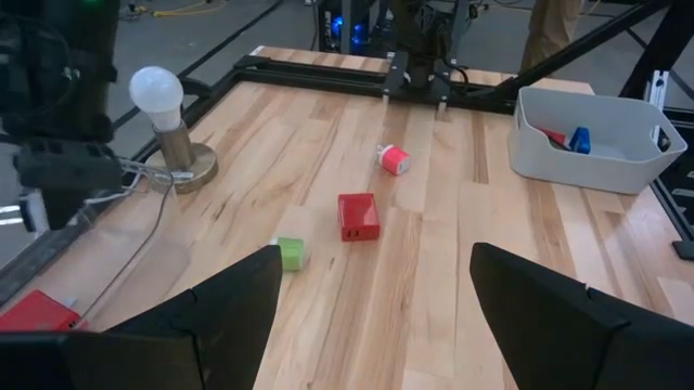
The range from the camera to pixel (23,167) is 23.2 cm.
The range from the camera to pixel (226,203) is 47.9 cm.
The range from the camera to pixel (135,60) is 302.1 cm.
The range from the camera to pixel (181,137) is 48.0 cm.
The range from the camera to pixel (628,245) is 43.7 cm.
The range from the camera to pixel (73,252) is 40.7 cm.
